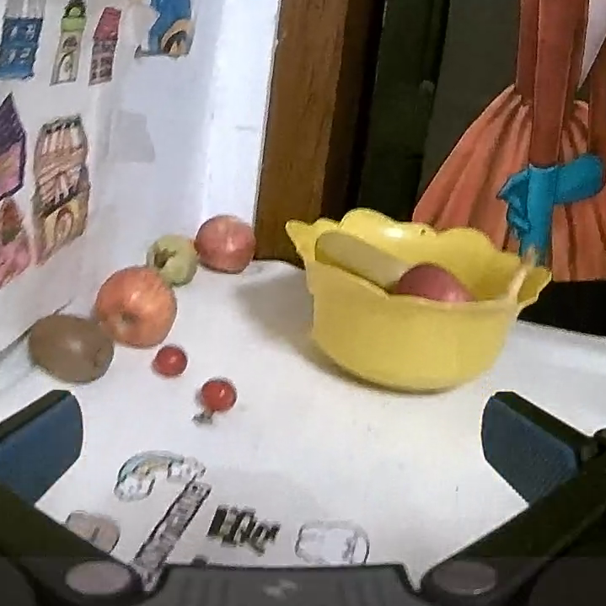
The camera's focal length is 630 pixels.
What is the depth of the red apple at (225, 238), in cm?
69.6
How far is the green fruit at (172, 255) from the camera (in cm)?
64.2
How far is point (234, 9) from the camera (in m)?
0.704
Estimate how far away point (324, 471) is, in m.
0.383
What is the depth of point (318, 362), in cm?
52.9
